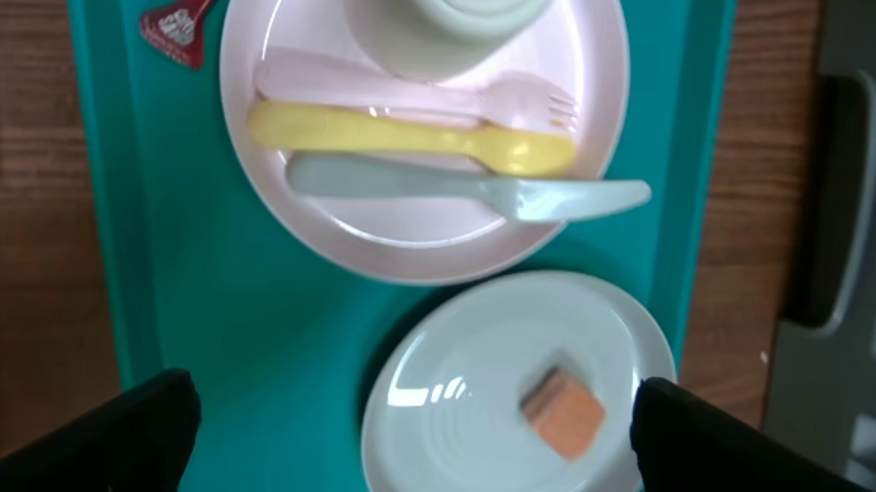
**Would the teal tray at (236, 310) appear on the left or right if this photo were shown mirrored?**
right

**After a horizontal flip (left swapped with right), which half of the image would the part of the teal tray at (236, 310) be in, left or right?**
right

